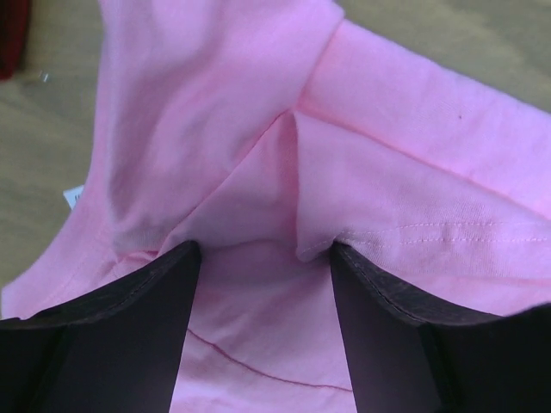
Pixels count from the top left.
I'd like the distance from the camera to pixel <122, 308>. Give it in cm.

Around 7.8 centimeters

As seen in the photo, which lies farther from the camera: pixel <341, 268> or pixel <218, 354>?

Pixel <218, 354>

Tell me the distance between pixel <122, 308> and pixel <355, 230>. Give it in cm.

Around 9.4 centimeters

For the log: distance between pixel <152, 211> and pixel <341, 268> (cm)?

Around 7.9 centimeters

How far back from the lens is pixel <305, 347> (cm)?

Around 15.9 centimeters

Please tell me the depth of pixel <355, 230> as seen from the camera. Give it in cm.

Around 14.1 centimeters

How much distance separates the camera from pixel <169, 212> (cm)?

Around 13.9 centimeters

